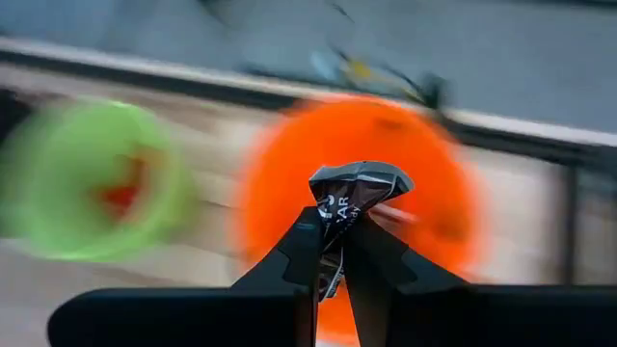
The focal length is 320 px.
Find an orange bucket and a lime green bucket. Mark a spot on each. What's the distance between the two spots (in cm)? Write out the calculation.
Orange bucket: at (354, 129), depth ≈ 28.4 cm
Lime green bucket: at (99, 187), depth ≈ 36.3 cm
Gap across the image ≈ 29.0 cm
Depth gap = 36.3 − 28.4 = 7.9 cm
Distance = √(gap across the image² + depth gap²) = √(29.0² + 7.9²) = 30.1 cm
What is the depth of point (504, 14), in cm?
136.0
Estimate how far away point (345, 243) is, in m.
0.091
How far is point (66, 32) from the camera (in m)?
1.537
